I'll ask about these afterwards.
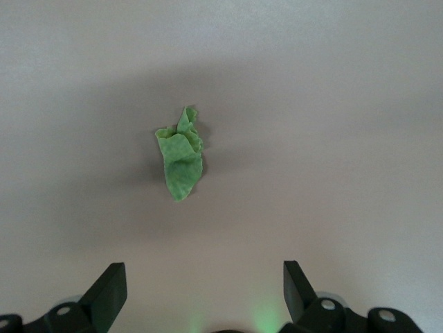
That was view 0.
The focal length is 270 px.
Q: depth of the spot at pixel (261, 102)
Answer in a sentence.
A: That's 36.6 cm.
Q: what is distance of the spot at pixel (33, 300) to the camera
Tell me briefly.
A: Roughly 52.7 cm.
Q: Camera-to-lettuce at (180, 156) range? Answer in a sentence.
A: The lettuce at (180, 156) sits about 37.4 cm away.
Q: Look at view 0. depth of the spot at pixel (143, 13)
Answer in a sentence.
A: I'd estimate 31.9 cm.
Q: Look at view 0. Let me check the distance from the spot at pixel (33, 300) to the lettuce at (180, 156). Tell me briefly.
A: About 44.9 cm.
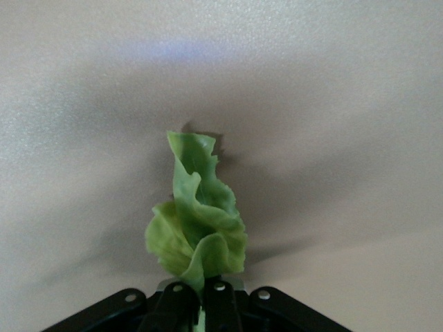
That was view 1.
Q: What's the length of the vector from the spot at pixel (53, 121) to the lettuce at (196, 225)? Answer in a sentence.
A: It's about 8.5 cm.
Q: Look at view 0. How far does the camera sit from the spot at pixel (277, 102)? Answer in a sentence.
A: Its depth is about 36.6 cm.
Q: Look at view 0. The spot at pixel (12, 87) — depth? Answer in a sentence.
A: It's 35.5 cm away.
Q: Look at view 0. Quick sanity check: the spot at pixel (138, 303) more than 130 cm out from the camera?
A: No
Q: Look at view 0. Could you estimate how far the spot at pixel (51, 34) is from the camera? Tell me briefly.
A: 32.8 cm, roughly.
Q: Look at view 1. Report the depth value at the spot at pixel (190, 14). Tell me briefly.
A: 11.1 cm.
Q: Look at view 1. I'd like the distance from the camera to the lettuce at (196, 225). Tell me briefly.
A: 12.4 cm from the camera.
